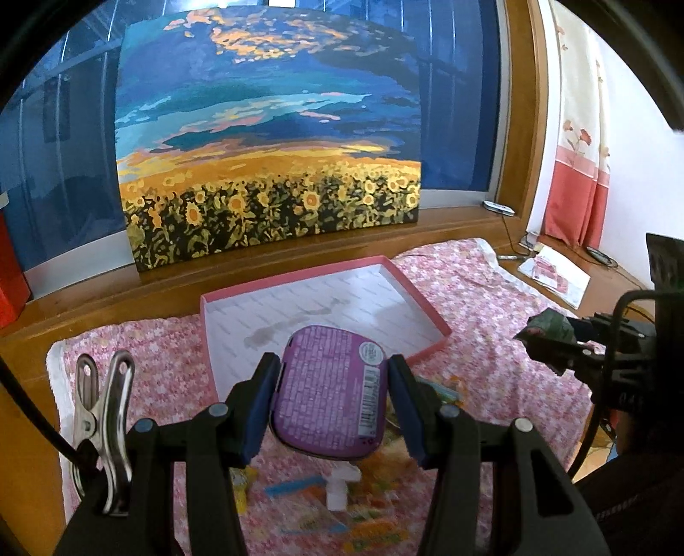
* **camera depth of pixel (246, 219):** 34.7 centimeters
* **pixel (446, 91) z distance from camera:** 44.1 centimeters
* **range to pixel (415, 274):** 43.9 centimeters
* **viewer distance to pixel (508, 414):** 22.7 centimeters
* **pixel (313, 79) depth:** 28.8 centimeters
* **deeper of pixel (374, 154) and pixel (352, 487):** Pixel (374, 154)
